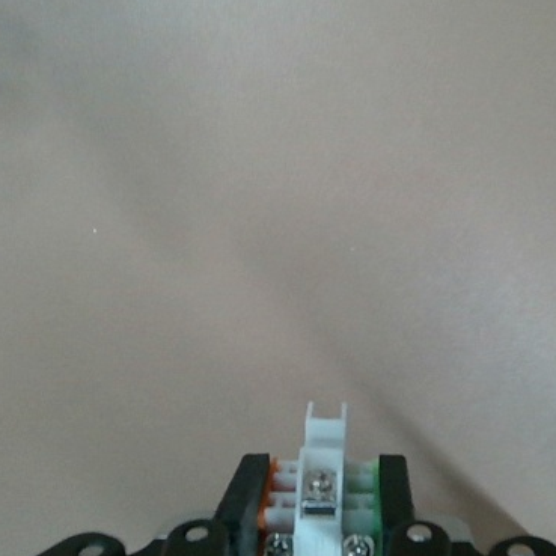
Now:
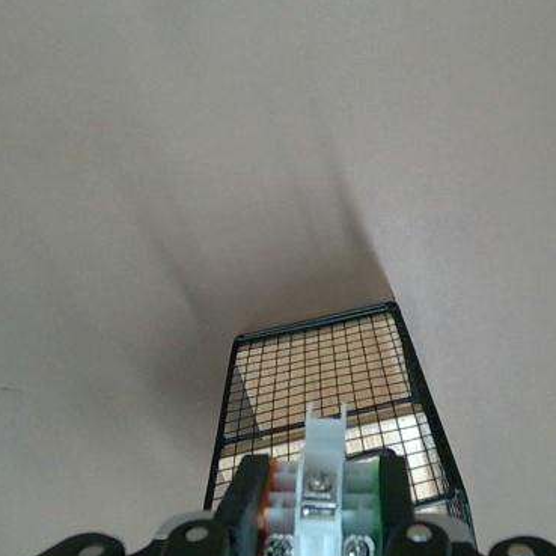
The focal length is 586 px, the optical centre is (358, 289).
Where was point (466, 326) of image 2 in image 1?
out of view
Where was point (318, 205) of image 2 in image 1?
hidden
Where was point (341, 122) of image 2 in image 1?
[398, 382]
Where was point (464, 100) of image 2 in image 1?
[539, 300]
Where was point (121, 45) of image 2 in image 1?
[117, 400]
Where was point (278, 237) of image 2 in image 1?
hidden
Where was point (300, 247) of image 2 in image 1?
hidden
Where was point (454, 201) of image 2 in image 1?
out of view
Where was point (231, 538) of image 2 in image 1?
on the gripper
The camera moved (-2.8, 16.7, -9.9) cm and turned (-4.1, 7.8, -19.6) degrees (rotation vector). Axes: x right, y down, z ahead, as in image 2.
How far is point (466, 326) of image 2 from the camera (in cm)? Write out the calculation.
In image 1: out of view, so can't triangulate
Depth: about 57.1 cm
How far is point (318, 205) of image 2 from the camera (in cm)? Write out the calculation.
In image 1: hidden, so can't triangulate
Depth: about 50.8 cm
